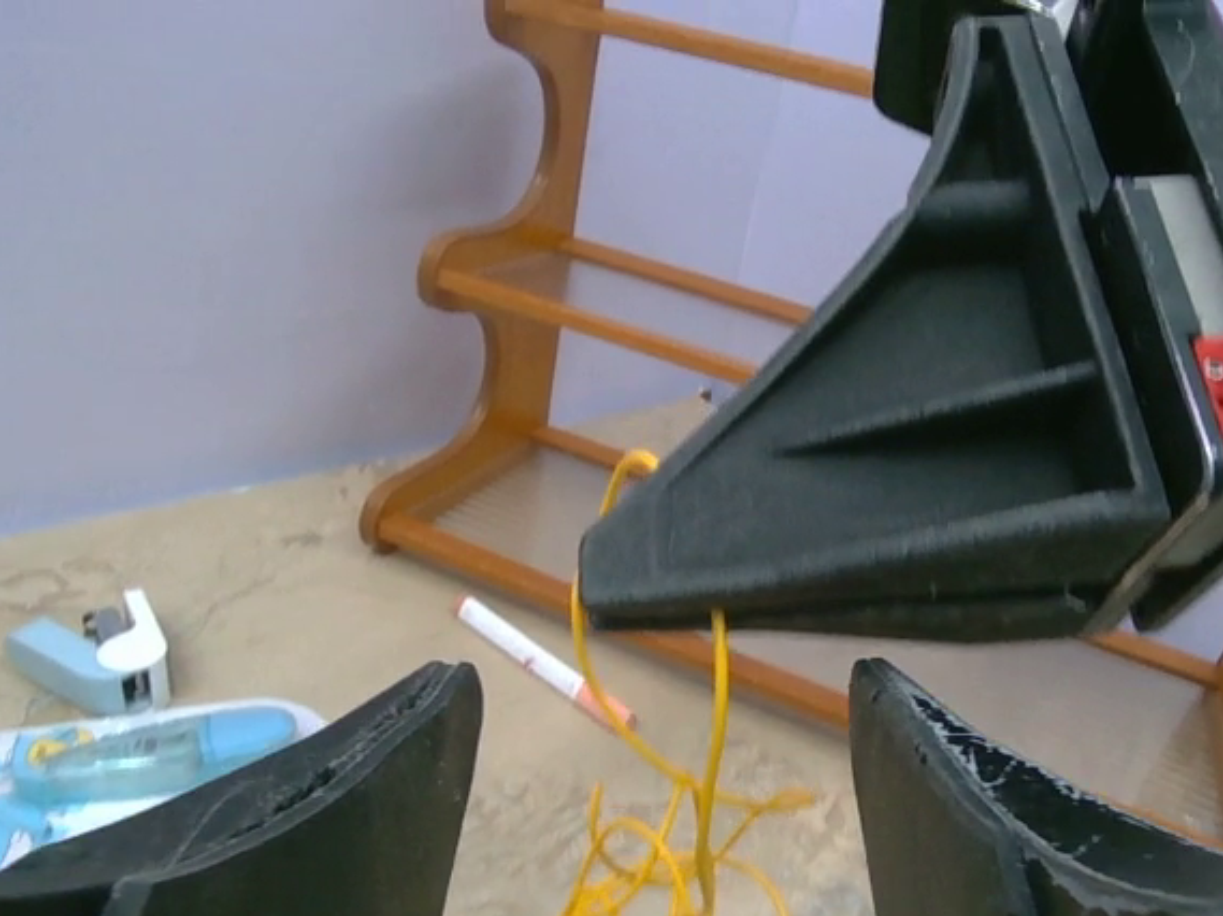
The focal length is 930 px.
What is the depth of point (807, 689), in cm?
46.0
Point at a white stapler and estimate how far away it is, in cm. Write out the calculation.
Pixel: (102, 667)
Edges: (39, 683), (166, 641)
Apparent size = √((166 − 39)² + (683 − 641)²) = 134 px
Actual size ≈ 5.4 cm
Depth = focal length × actual size / apparent size = 930 × 5.4 / 134 = 37.5 cm
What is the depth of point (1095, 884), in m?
0.063
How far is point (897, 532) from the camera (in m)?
0.132
